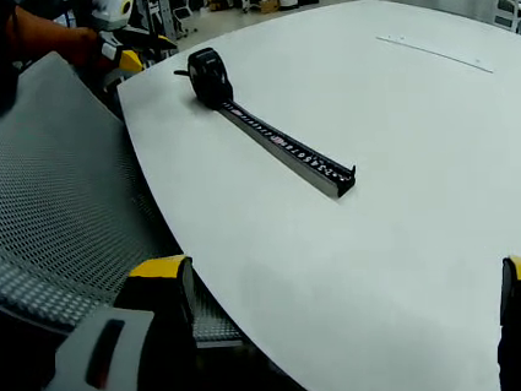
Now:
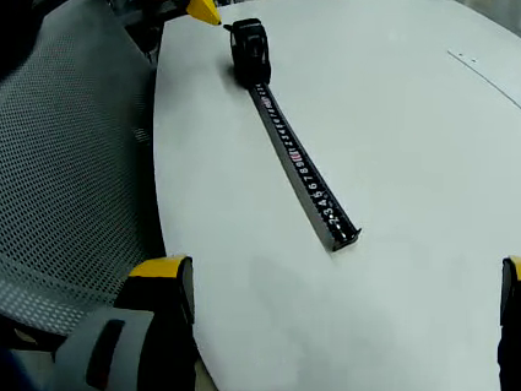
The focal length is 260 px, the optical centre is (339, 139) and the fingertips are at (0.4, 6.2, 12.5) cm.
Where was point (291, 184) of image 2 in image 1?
[280, 162]
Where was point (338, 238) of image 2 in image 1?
[339, 183]
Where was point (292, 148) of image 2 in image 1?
[272, 136]
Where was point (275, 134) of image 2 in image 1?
[252, 131]
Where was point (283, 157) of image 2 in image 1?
[266, 144]
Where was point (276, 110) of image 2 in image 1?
[247, 116]
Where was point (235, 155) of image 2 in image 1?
[222, 156]
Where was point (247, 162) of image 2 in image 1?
[234, 158]
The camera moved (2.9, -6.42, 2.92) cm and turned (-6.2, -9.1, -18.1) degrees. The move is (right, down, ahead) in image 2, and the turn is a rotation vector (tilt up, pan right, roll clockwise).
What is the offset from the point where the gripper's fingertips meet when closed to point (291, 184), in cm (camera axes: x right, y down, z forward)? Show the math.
In image 1: (280, 162)
Lens distortion: small
Without the rotation = (280, 162) rotated by (6.2, 9.1, 18.1) degrees = (322, 121)
Parallax in y = 121 - 184 = -63 px
Pixels from centre = 121 - 139 = -18 px
Depth = (focal length * move down - pixels from centre * move ahead) / parallax = (260 * (-6.42) - (-18) * 2.92) / (-63) = (-1669.2 - (-52.56)) / (-63) = -1616.64 / (-63) = 25.7 cm
Right of the camera = (x - centre x) * depth / focal length = (291 - 339) * 25.7 / 260 = -4.7 cm
Down from the camera = (y - centre y) * depth / focal length = (184 - 139) * 25.7 / 260 = 4.4 cm
From the fingertips = (right, down, depth) - fingertips = (-4.7, 4.4, 25.7) - (0.4, 6.2, 12.5) = (-5.1, -1.8, 13.2) cm
Between the fingers? no
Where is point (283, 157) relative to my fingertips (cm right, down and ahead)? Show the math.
In image 1: (266, 144)
Lens distortion: small
Without the rotation = (266, 144) rotated by (6.2, 9.1, 18.1) degrees = (314, 100)
Parallax in y = 100 - 157 = -57 px
Pixels from centre = 100 - 139 = -39 px
Depth = (focal length * move down - pixels from centre * move ahead) / parallax = (260 * (-6.42) - (-39) * 2.92) / (-57) = (-1669.2 - (-113.88)) / (-57) = -1555.32 / (-57) = 27.3 cm
Right of the camera = (x - centre x) * depth / focal length = (283 - 339) * 27.3 / 260 = -5.9 cm
Down from the camera = (y - centre y) * depth / focal length = (157 - 139) * 27.3 / 260 = 1.9 cm
From the fingertips = (right, down, depth) - fingertips = (-5.9, 1.9, 27.3) - (0.4, 6.2, 12.5) = (-6.3, -4.3, 14.8) cm
Between the fingers? no
